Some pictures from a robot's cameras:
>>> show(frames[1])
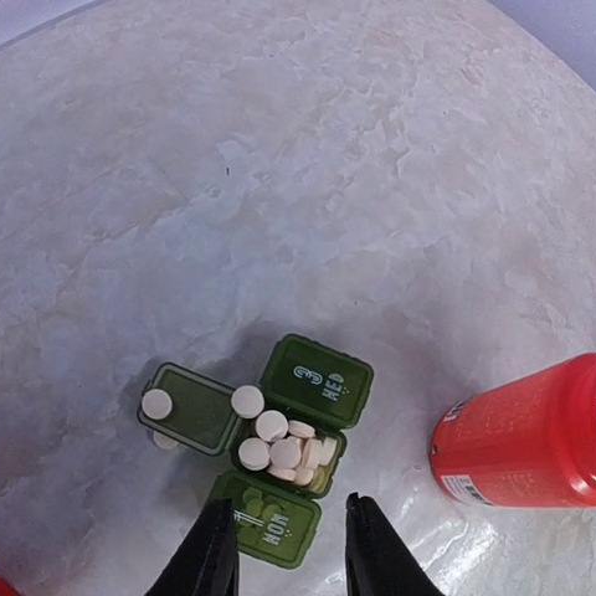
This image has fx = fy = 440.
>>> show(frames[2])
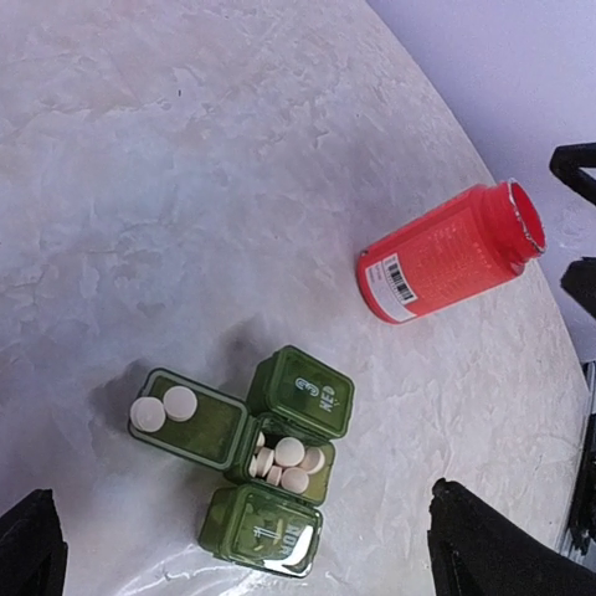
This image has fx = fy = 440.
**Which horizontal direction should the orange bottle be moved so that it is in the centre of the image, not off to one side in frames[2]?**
Left

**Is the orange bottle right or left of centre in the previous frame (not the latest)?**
Right

